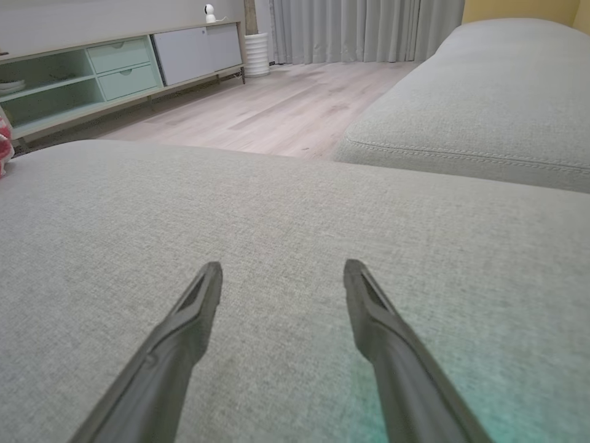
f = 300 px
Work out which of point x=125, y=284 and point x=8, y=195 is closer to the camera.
Point x=125, y=284
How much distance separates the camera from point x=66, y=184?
266 mm
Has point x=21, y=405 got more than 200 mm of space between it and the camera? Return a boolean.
False
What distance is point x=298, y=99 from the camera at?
2155 mm
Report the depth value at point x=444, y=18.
2826 mm
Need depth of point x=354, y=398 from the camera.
89 mm
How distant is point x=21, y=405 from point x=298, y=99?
2252 mm
